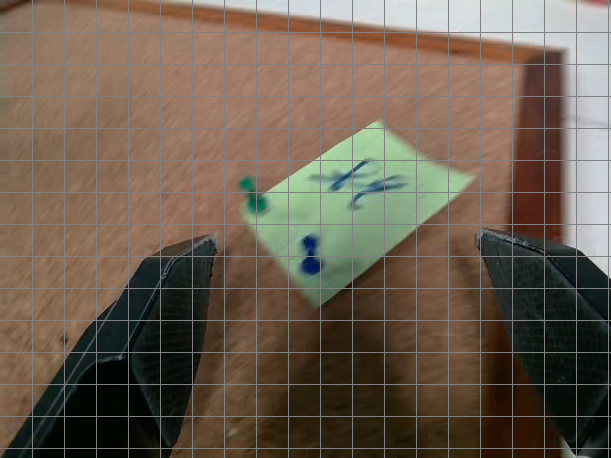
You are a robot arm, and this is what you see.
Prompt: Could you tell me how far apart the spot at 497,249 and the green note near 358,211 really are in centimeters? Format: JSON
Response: {"answer_cm": 5.3}

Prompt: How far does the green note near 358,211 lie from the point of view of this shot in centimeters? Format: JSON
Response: {"answer_cm": 13.8}

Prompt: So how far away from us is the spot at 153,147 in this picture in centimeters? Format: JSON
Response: {"answer_cm": 17.0}

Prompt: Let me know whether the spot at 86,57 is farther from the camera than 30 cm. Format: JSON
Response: {"answer": false}

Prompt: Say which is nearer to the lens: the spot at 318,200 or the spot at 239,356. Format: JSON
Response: {"answer": "spot at 239,356"}

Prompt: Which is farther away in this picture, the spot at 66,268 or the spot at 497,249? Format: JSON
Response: {"answer": "spot at 66,268"}

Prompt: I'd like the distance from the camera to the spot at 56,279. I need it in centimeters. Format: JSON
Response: {"answer_cm": 12.6}

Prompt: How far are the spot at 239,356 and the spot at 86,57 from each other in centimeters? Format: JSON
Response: {"answer_cm": 22.2}

